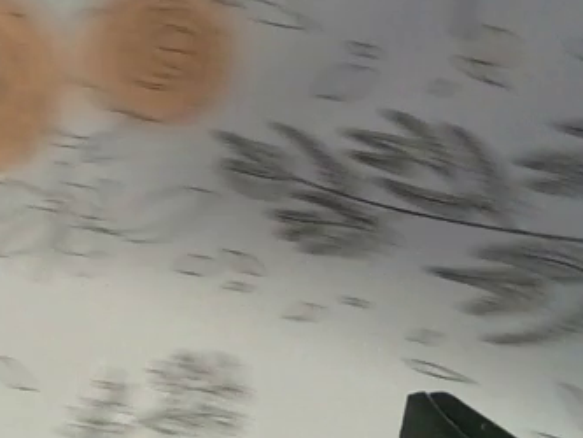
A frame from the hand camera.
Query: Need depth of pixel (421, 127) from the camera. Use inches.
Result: Its depth is about 5.0 inches.
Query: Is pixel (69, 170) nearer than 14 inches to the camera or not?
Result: yep
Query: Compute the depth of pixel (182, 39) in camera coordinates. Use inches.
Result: About 5.2 inches from the camera.
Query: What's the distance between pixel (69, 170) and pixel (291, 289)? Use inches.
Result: Approximately 1.9 inches.
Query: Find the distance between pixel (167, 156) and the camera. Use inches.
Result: Somewhere near 5.4 inches.
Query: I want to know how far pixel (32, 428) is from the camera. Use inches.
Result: It's 5.9 inches away.
